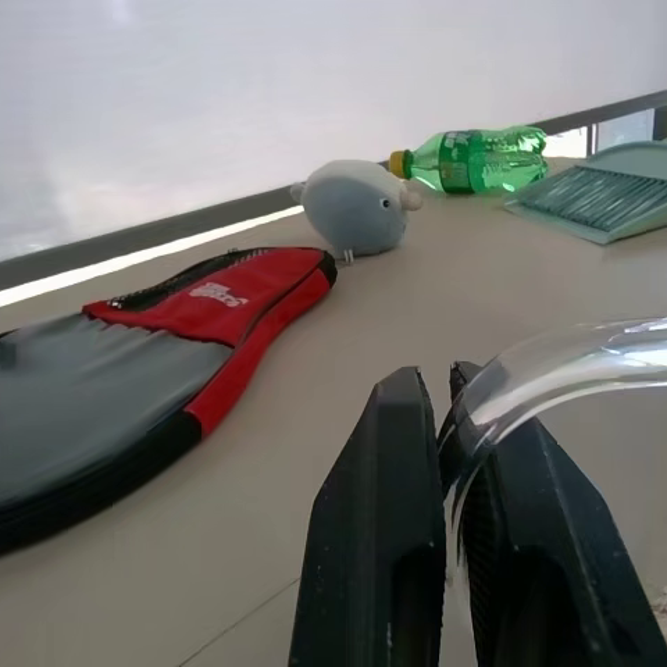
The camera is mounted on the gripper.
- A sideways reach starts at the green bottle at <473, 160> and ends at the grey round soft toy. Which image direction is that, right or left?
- Left.
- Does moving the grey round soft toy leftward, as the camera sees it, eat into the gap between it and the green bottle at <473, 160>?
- No.
